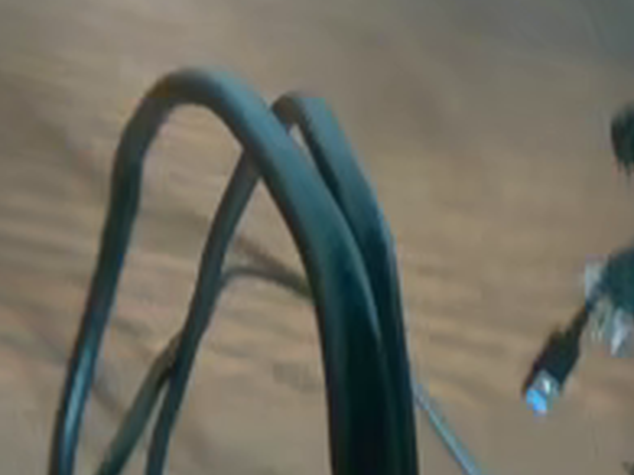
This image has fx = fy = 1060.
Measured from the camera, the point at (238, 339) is 44 centimeters away.
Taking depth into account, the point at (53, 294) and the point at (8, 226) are 3 centimeters apart.
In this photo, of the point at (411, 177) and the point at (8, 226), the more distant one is the point at (411, 177).
